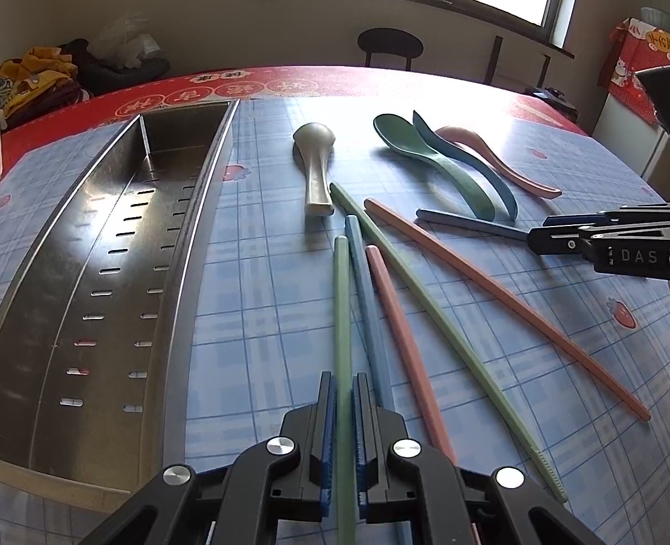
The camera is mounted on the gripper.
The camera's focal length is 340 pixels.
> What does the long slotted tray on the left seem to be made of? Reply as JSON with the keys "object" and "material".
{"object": "slotted tray", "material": "metal"}
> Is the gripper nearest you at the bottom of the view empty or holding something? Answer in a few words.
Holding a green chopstick
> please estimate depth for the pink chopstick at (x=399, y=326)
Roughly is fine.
Roughly 15 cm.
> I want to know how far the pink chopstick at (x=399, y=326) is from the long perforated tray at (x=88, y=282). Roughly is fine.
Roughly 17 cm.
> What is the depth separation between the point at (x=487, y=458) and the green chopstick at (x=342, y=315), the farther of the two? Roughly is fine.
Roughly 4 cm.
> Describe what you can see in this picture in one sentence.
Two black grippers reach over a table with a blue checked cover, where colourful chopsticks and spoons lie beside a long slotted tray.
